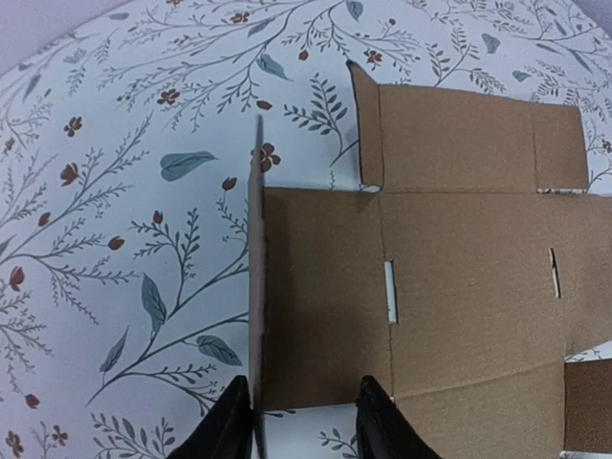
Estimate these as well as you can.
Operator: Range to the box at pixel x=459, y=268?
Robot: Close to 15.2 cm.
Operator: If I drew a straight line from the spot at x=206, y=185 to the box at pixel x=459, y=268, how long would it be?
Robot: It comes to 13.8 cm.
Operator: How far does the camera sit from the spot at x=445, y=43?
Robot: About 20.9 cm.
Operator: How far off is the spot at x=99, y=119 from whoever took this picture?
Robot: 18.2 cm or so.
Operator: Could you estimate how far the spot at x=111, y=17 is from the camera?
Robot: Approximately 22.3 cm.
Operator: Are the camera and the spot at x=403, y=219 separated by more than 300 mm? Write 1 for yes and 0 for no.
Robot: 0
